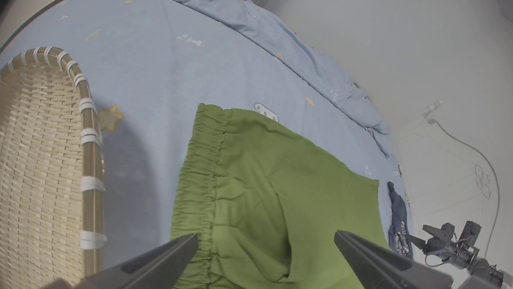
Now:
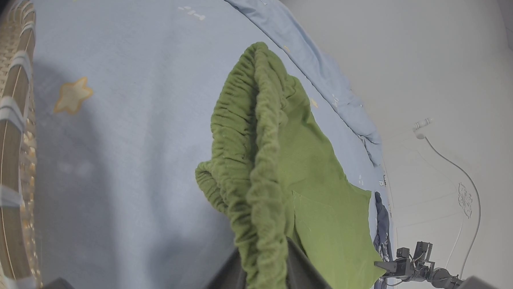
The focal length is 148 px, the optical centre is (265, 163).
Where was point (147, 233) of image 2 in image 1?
[170, 209]
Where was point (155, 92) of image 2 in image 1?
[170, 111]
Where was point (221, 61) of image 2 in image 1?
[219, 79]
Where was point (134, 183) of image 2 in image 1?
[161, 175]
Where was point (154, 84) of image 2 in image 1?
[169, 105]
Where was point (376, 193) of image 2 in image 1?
[390, 183]
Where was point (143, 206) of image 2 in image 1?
[167, 191]
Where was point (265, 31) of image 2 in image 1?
[257, 42]
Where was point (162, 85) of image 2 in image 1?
[175, 105]
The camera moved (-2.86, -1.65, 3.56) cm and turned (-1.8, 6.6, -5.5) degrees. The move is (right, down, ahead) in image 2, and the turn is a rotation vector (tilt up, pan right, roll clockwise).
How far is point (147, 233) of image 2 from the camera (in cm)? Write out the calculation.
Match in image 1: (170, 209)
Lens distortion: too large to triangulate
Estimated depth ≈ 7.8 cm
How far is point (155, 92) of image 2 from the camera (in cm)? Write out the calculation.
Match in image 1: (170, 111)
Lens distortion: too large to triangulate
Estimated depth ≈ 10.7 cm
